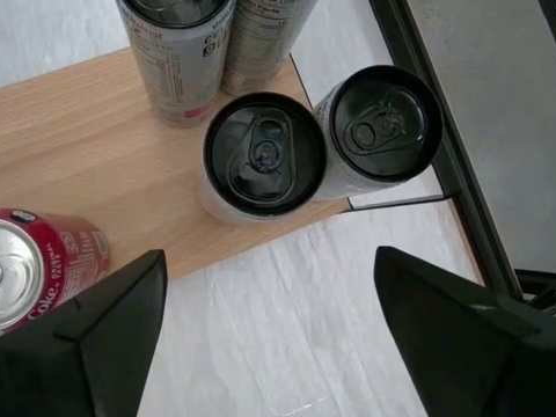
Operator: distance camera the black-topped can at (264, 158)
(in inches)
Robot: 6.3 in
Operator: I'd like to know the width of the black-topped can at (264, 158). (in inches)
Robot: 2.1 in
